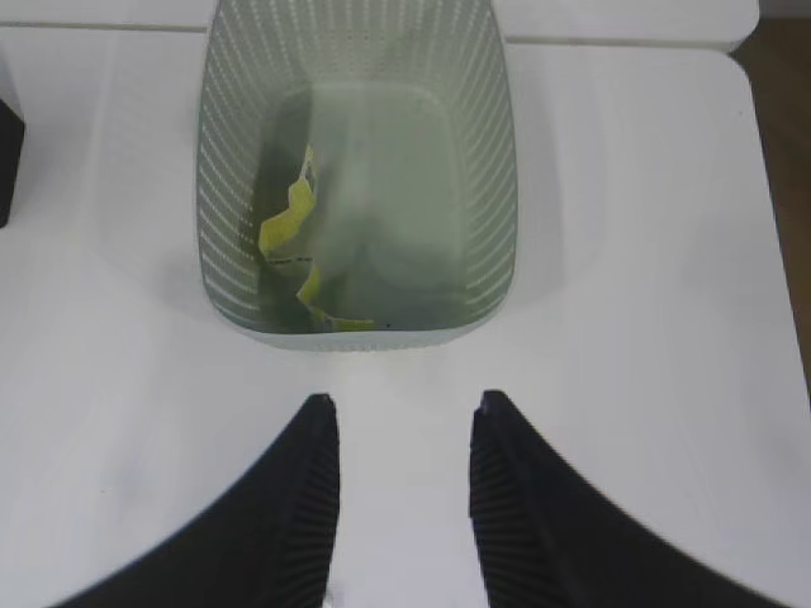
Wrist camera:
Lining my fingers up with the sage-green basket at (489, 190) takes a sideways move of 5.4 centimeters to the right.
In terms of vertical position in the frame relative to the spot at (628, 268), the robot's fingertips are further down.
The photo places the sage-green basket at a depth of 35.0 centimeters.
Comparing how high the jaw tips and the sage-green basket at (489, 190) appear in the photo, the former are lower.
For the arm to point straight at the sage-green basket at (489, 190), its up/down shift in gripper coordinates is 2.5 centimeters down.
